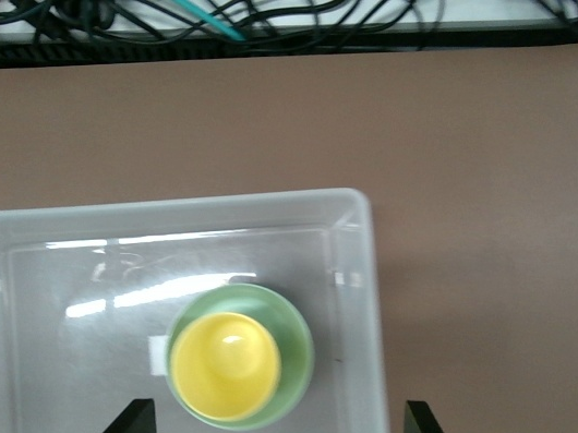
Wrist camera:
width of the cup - 3in
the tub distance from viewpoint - 12in
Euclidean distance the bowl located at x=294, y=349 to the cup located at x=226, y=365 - 2in
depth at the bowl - 14in
